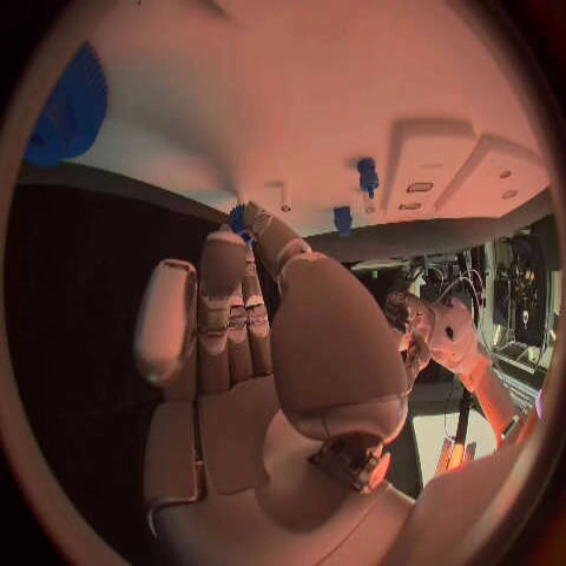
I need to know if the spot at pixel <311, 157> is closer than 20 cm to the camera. yes
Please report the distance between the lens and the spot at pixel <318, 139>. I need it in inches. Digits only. 3.0
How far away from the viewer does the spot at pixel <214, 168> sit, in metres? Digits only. 0.093
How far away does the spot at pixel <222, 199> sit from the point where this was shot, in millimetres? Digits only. 136
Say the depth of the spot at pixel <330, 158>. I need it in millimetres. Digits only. 91
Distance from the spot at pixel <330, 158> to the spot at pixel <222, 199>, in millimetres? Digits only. 99
